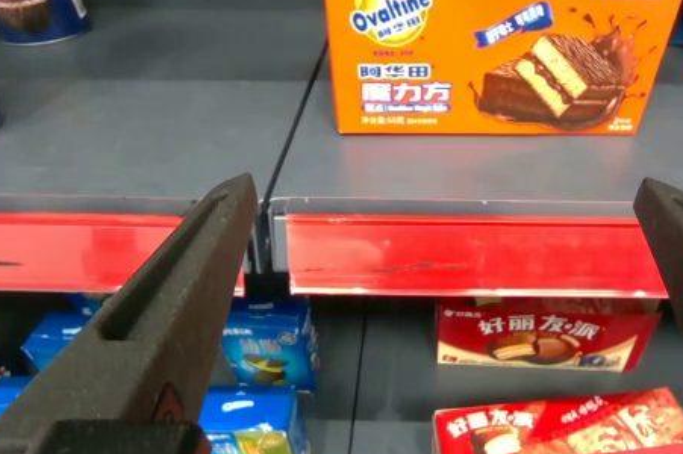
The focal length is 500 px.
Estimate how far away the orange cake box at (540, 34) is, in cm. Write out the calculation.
Real size: about 17.1 cm
Edge pixels: (329, 34), (668, 34)
Size in pixels = 668 - 329 = 339 px
Distance = focal length * real size / size in pixels = 500 * 17.1 / 339 = 25.2 cm
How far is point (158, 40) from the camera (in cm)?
39.9
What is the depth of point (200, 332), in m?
0.09
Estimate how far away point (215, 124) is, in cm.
30.1
